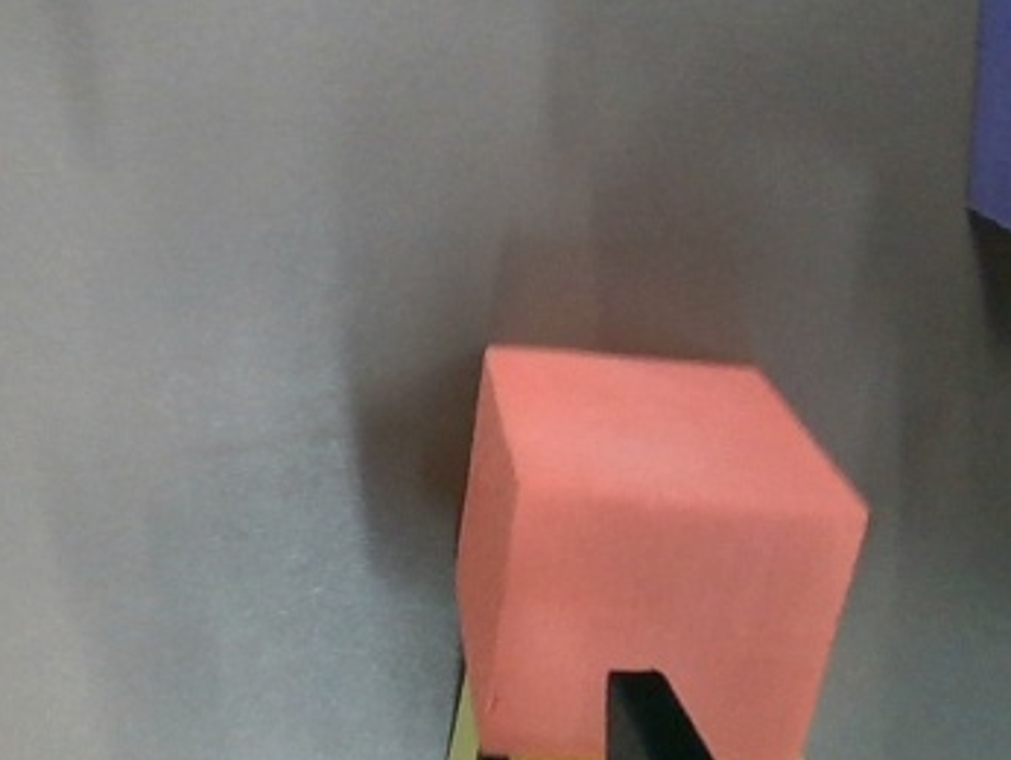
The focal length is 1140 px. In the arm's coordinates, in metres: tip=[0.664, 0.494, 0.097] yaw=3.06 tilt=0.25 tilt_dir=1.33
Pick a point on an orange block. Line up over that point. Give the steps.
Orange block: pixel (664, 524)
Going straight down, the gripper lands at: (312, 395)
Offset right in the image ≈ 0.060 m
Offset up in the image ≈ 0.012 m, ignoring height (the point only appears below the landing spot because of the viewpoint)
Image right, in the arm's axes = (cos(yaw), sin(yaw)) = (cos(3.06), sin(3.06)) = (-0.997, 0.082)
Image up, in the arm's axes = (-sin(yaw), cos(yaw)) = (-0.082, -0.997)
Move = offset right · image right + offset up · image up = 0.060 · (-0.997, 0.082) + 0.012 · (-0.082, -0.997) = (-0.061, -0.007) m
Target = tip + move = (0.664, 0.494) + (-0.061, -0.007) = (0.603, 0.487) m
Length of the move = √((-0.061)² + (-0.007)²) = 0.061 m
Lined up before the move (within 0.02 m)? 0.061 ≥ 0.02, so no
